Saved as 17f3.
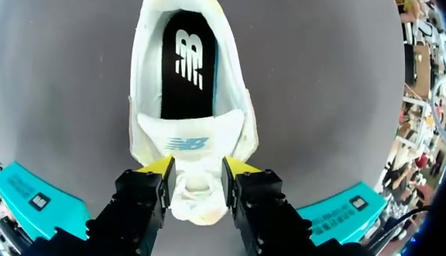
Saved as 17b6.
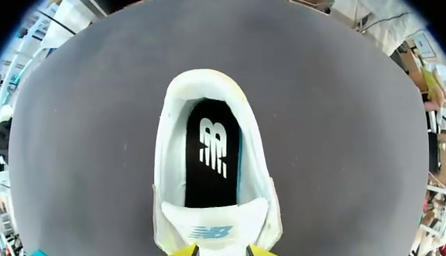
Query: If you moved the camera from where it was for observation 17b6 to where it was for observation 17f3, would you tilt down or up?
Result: down
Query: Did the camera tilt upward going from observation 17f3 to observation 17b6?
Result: yes
